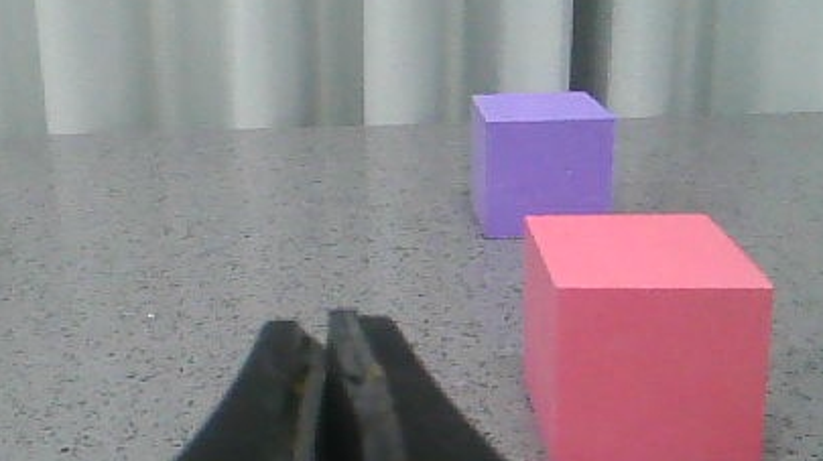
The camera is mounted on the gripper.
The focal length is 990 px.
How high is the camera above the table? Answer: The camera is at 0.174 m.
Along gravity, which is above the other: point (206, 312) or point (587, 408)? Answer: It's point (587, 408).
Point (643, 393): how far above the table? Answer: Its height is 0.027 m.
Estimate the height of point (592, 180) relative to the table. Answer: Its height is 0.029 m.
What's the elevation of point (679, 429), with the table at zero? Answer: It's 0.016 m up.
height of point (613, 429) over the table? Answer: It's 0.015 m up.
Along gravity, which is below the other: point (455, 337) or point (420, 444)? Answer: Point (455, 337) is lower.
